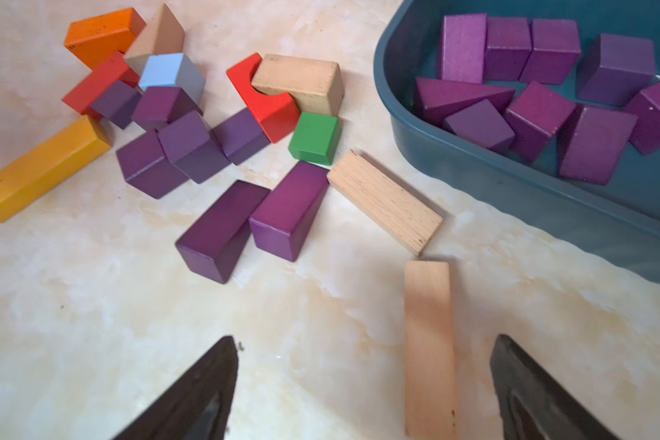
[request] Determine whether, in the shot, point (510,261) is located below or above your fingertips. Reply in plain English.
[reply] Point (510,261) appears above the fingertips in the shot.
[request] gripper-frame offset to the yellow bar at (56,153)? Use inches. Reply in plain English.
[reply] 9.2 in to the left, 0.3 in up and 5.8 in forward, relative to the hand.
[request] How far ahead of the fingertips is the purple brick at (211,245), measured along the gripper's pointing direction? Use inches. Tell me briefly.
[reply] 3.1 in more.
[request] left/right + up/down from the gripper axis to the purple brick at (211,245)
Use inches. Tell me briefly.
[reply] Move 3.6 in to the left and 0.8 in down.
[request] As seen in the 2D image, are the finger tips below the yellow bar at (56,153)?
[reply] Yes.
